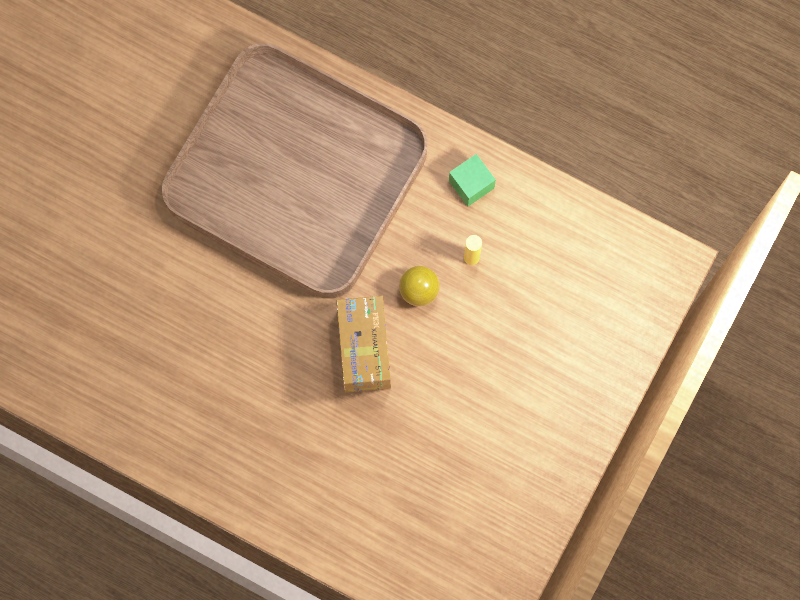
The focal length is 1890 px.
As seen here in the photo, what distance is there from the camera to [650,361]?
8.680ft

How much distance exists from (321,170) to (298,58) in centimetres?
16.3

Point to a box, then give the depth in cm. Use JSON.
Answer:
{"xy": [363, 344], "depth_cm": 257.7}

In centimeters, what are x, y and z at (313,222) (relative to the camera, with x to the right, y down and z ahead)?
(-12.3, -11.0, 268.5)

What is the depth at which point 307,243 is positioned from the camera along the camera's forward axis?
2.679 meters

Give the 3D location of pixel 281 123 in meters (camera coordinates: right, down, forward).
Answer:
(-0.170, -0.254, 2.716)

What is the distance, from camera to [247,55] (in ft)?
8.916

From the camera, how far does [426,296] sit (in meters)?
2.617

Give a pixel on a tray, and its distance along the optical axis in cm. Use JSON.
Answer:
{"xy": [295, 170], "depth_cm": 270.1}

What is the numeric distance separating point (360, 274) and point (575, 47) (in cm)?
98.8

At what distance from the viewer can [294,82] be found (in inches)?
107.41

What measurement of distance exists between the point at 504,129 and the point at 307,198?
0.834 meters

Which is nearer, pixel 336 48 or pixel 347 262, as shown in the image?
pixel 347 262

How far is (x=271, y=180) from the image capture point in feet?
8.852

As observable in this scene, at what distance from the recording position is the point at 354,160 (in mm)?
2704

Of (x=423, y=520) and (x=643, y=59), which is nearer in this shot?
(x=423, y=520)

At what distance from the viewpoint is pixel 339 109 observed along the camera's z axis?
2.720 meters

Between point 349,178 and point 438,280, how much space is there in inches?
8.02
